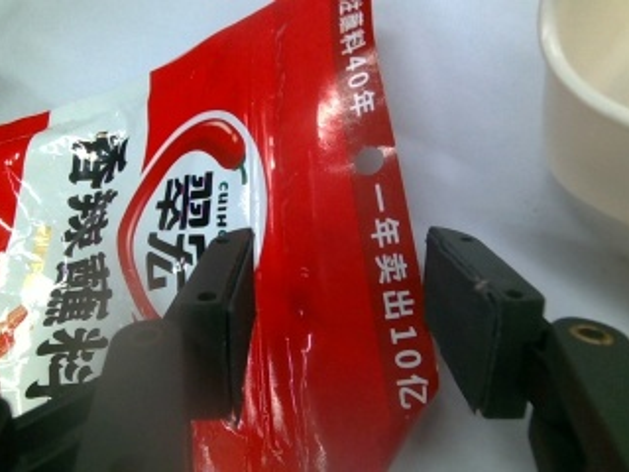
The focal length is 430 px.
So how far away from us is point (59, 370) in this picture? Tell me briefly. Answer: Depth: 15 cm.
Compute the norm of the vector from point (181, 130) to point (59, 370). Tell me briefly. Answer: Roughly 10 cm.
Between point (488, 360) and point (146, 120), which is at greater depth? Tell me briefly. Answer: Point (146, 120) is farther.
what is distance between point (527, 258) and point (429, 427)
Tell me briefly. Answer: Looks like 5 cm.
